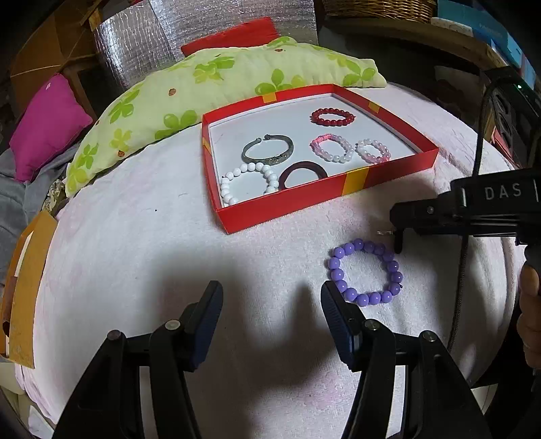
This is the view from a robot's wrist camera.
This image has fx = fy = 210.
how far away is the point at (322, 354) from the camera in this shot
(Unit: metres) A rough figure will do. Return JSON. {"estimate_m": 0.12}
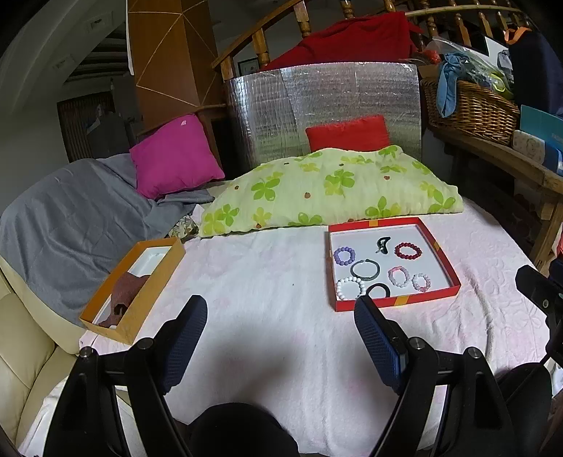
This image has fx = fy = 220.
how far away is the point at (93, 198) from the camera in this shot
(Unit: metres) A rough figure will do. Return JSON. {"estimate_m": 0.61}
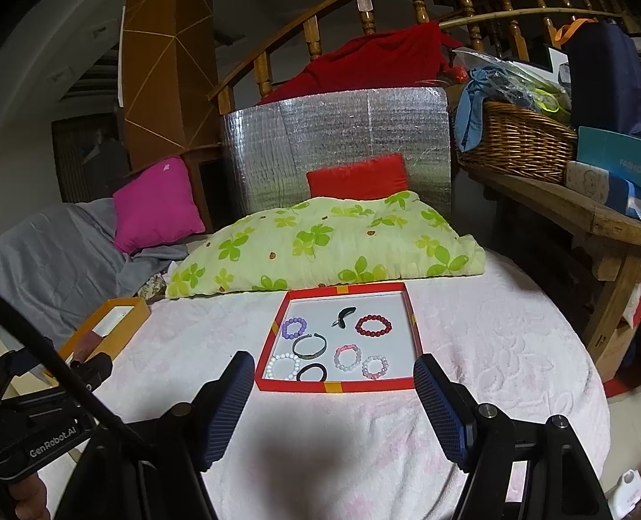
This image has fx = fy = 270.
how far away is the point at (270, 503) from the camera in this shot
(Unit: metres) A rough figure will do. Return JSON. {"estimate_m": 0.23}
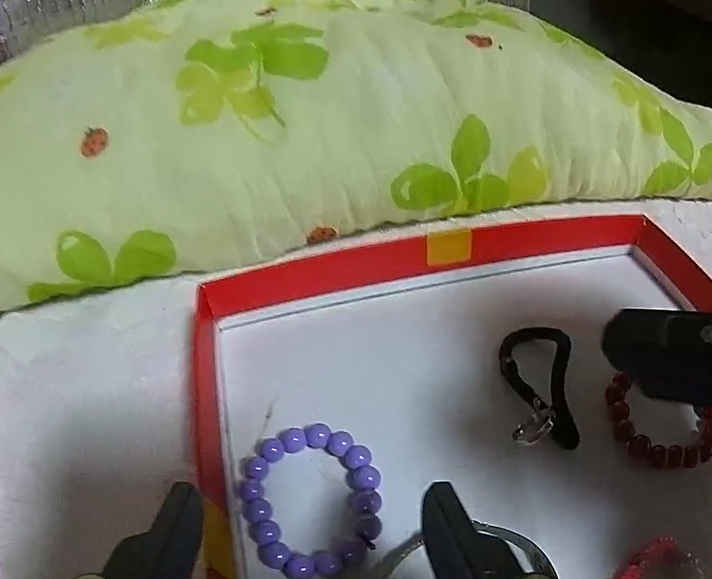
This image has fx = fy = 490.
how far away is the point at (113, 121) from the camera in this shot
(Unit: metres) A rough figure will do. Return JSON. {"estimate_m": 0.25}
